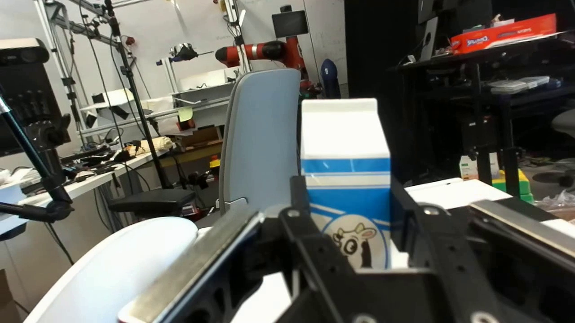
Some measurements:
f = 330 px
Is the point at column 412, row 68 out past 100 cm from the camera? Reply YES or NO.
YES.
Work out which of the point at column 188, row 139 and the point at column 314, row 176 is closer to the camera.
The point at column 314, row 176.
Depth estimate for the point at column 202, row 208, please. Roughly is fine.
Approximately 172 cm.
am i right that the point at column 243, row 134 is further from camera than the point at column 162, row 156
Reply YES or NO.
NO.
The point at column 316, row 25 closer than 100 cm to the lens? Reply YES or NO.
NO.
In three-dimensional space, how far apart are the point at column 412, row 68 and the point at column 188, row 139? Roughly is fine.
Approximately 122 cm.
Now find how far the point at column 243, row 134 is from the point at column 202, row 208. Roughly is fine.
Approximately 101 cm.
